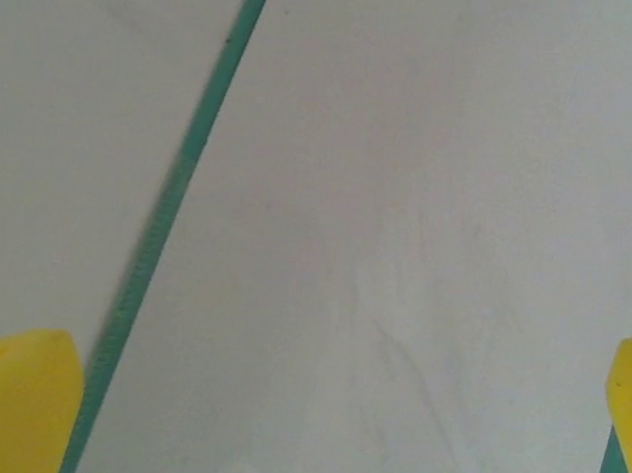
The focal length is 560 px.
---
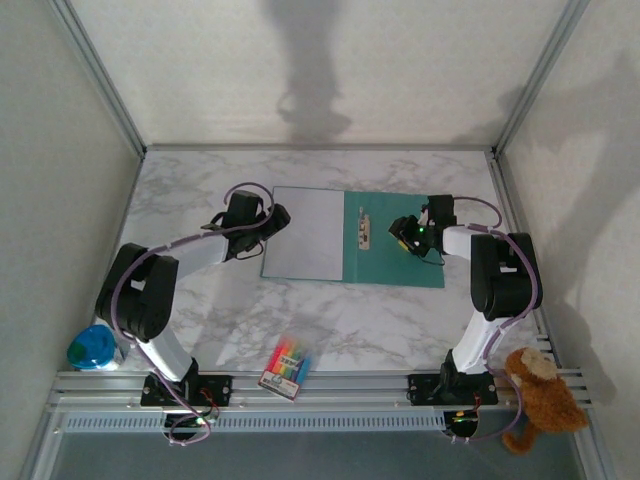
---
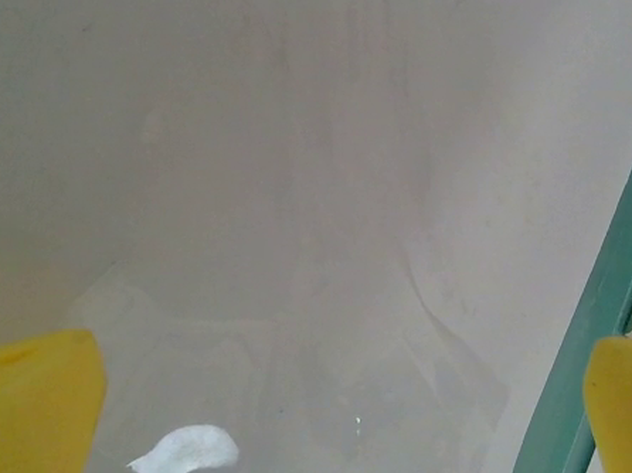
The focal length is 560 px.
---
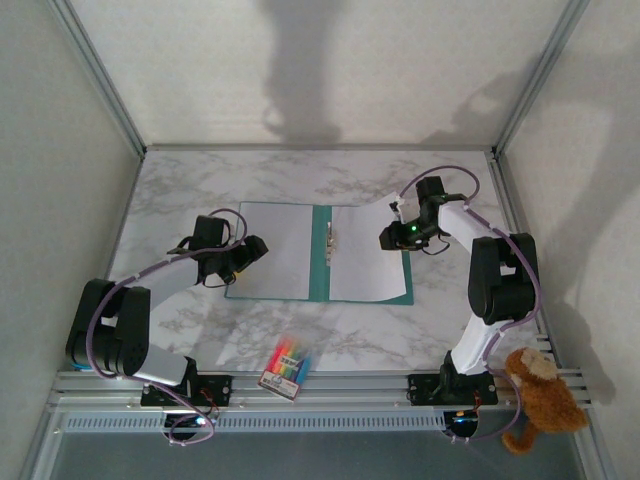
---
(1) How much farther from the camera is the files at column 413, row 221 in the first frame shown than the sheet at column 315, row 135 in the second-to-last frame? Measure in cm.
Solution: 5.3 centimetres.
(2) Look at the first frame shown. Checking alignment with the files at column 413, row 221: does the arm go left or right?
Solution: Right.
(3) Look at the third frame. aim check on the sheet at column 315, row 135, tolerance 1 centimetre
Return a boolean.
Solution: False
